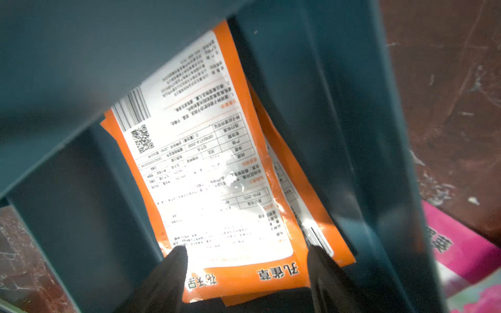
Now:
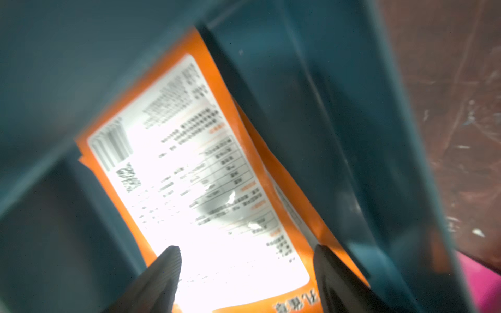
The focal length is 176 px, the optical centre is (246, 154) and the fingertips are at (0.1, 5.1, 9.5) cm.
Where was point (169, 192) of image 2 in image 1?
[177, 157]
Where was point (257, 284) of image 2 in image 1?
[248, 250]
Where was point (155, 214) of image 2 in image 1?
[163, 175]
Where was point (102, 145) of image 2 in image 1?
[121, 105]
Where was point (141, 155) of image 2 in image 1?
[156, 120]
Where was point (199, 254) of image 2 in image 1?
[198, 215]
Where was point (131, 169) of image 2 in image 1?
[145, 131]
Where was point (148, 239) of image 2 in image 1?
[154, 197]
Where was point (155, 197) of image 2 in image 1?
[164, 160]
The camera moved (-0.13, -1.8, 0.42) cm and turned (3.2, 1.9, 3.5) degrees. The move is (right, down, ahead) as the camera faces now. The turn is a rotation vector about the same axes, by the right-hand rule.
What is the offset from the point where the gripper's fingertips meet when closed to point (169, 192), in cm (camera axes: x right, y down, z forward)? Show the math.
Same point in image 1: (177, 157)
Lens distortion: small, but non-square pixels can throw off triangulation
Depth ≈ 11.5 cm
Right of the camera ≈ -5.0 cm
Down from the camera ≈ 2.3 cm
From the fingertips = (right, down, depth) − fingertips = (-5.0, 2.3, 11.5) − (0.1, 5.1, 9.5) = (-5.1, -2.8, 2.0) cm
Would closing now pinch that exact spot? no
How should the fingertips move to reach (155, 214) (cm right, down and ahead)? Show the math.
Same point in image 1: (163, 175)
Lens distortion: small, but non-square pixels can throw off triangulation
Depth ≈ 12.1 cm
Right of the camera ≈ -6.2 cm
Down from the camera ≈ 3.9 cm
From the fingertips = (right, down, depth) − fingertips = (-6.2, 3.9, 12.1) − (0.1, 5.1, 9.5) = (-6.3, -1.2, 2.6) cm
Would closing now pinch that exact spot? no
